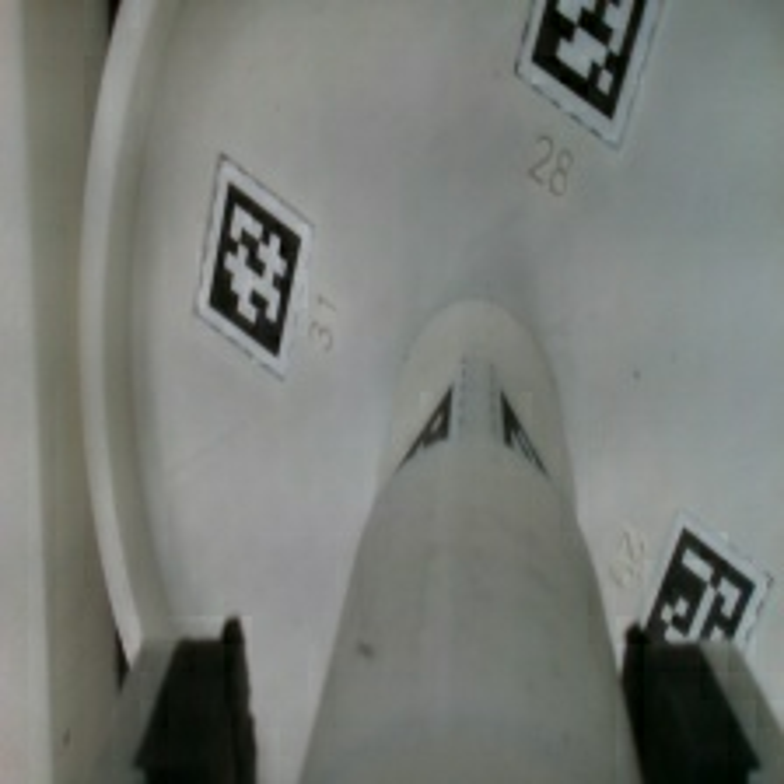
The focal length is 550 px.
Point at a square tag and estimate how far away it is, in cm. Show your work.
Position in the image: (253, 274)
Endpoints: (203, 260), (307, 275)
Span in the image = √((307 - 203)² + (275 - 260)²) = 105 px
Actual span ≈ 2.9 cm
Distance from the camera = focal length × actual span / span in the image = 550 × 2.9 / 105 = 15.2 cm
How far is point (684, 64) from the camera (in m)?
0.126
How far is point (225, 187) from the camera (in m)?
0.145
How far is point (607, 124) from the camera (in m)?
0.130
